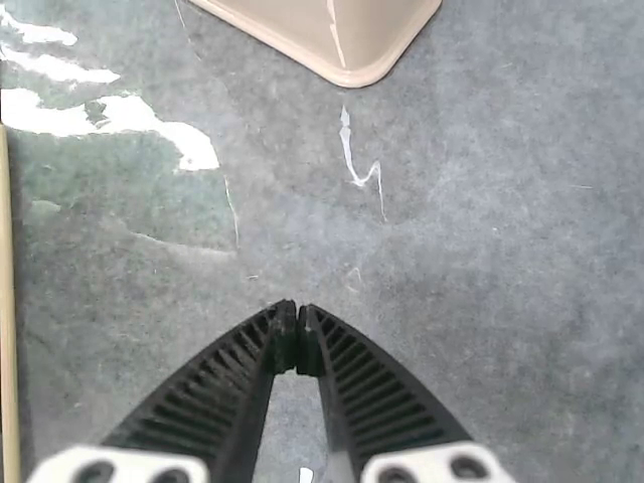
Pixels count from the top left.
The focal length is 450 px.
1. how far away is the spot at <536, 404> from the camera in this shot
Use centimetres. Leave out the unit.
16.0
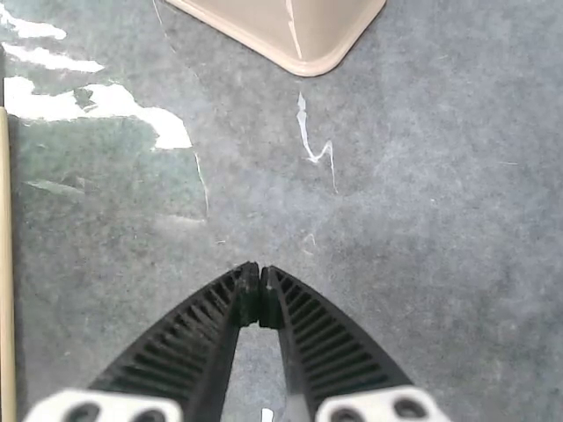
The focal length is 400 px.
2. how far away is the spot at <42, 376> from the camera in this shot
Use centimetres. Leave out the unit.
18.2
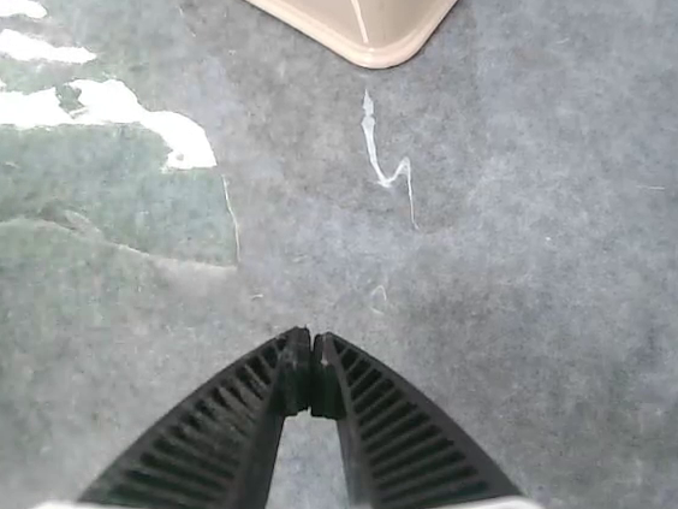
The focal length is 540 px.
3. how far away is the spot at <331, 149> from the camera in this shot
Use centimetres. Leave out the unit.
20.0
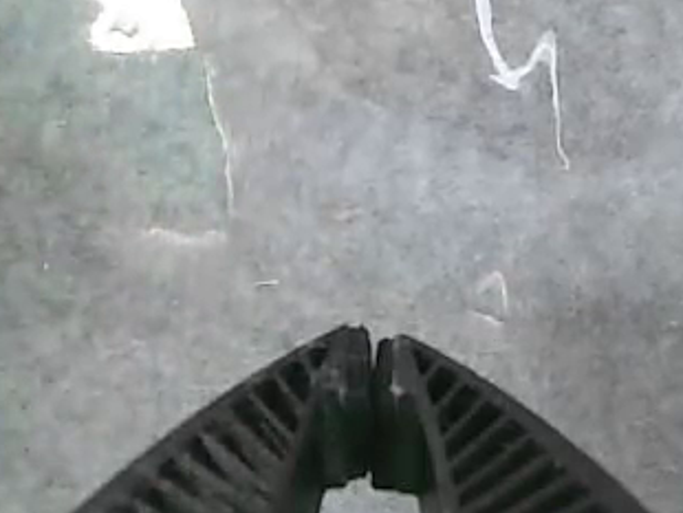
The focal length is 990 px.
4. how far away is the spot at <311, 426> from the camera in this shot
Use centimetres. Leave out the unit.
11.4
